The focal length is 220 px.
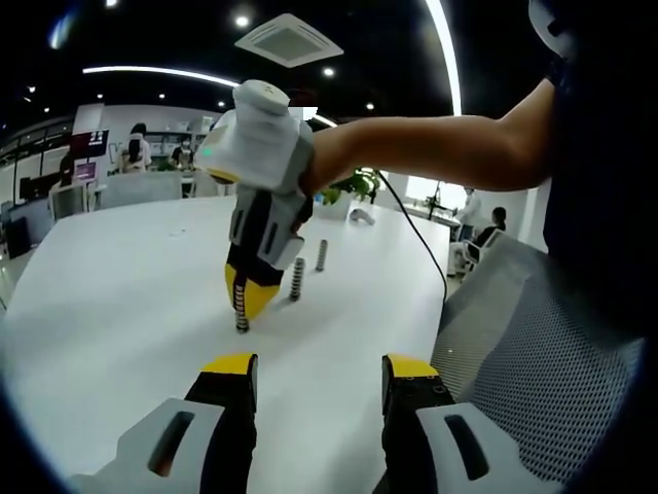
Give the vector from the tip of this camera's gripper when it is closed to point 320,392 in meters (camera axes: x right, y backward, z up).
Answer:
(-0.008, -0.046, -0.060)

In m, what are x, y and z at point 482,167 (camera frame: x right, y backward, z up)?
(0.156, -0.161, 0.088)

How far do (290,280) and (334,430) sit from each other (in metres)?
0.25

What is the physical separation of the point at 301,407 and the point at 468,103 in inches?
168.57

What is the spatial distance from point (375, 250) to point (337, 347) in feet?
1.33

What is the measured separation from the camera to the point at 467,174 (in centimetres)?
17.3

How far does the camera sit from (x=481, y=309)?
256mm

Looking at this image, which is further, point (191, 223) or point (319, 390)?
point (191, 223)

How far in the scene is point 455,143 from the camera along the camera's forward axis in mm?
158

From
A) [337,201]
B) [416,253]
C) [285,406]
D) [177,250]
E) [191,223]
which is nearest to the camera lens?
[285,406]

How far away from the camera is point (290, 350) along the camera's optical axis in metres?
0.20

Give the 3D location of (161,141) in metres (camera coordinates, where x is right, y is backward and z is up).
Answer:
(-3.771, -3.432, 2.635)

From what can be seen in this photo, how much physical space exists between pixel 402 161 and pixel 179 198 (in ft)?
4.35

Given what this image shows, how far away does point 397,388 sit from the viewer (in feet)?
0.25

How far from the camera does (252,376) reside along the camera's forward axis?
0.09 metres

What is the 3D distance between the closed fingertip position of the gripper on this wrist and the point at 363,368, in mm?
102

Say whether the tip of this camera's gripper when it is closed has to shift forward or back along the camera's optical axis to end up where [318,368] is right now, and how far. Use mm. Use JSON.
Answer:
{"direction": "forward", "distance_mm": 73}

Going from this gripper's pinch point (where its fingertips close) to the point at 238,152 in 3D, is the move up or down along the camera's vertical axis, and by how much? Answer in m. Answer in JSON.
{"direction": "up", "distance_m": 0.125}

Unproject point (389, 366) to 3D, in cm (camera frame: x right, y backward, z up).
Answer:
(3.2, -9.5, -5.5)

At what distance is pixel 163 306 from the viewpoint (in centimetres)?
21.4

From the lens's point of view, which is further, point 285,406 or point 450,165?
point 450,165

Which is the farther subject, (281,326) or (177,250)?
(177,250)

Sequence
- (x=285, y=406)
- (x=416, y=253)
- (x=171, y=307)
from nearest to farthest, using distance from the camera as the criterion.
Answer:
(x=285, y=406) → (x=171, y=307) → (x=416, y=253)

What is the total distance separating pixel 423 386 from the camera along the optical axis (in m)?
0.07

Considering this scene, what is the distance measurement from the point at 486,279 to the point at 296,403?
32.7 cm

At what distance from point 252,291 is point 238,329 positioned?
0.206 feet

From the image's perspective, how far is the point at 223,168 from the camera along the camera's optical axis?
0.407 ft
